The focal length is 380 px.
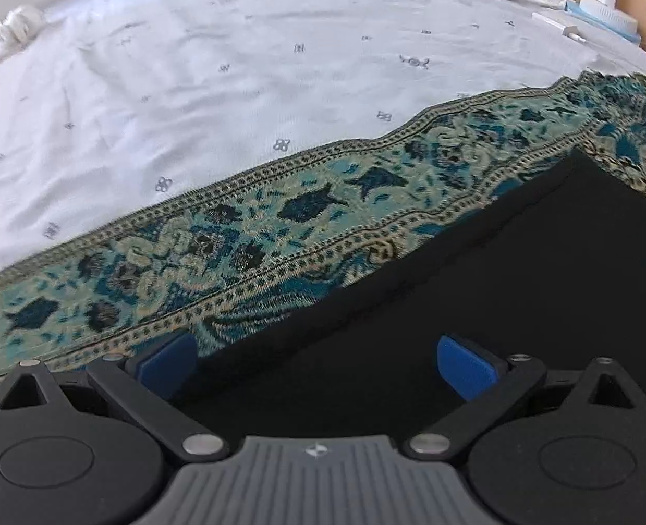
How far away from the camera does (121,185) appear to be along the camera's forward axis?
20.1cm

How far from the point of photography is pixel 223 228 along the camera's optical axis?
177 mm

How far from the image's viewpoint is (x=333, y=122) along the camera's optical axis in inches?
9.01

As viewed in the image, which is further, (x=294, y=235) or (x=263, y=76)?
(x=263, y=76)

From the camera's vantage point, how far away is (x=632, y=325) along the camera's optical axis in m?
0.130

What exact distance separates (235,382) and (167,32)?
433 mm

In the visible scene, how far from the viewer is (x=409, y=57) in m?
0.293

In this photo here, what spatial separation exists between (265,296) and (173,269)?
0.147 feet

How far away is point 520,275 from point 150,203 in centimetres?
18.3

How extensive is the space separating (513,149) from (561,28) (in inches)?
13.09

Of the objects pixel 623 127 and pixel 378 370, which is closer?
pixel 378 370

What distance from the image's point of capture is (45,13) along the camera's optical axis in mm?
651

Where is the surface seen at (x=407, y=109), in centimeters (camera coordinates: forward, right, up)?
(23.6, 5.6, 9.9)

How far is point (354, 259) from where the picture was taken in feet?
0.540

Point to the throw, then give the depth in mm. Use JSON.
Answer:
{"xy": [245, 240], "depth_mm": 173}

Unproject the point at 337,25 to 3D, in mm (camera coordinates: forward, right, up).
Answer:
(349, 16, 244)

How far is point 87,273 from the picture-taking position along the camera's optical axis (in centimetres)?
16.1

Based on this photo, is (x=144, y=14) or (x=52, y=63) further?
(x=144, y=14)
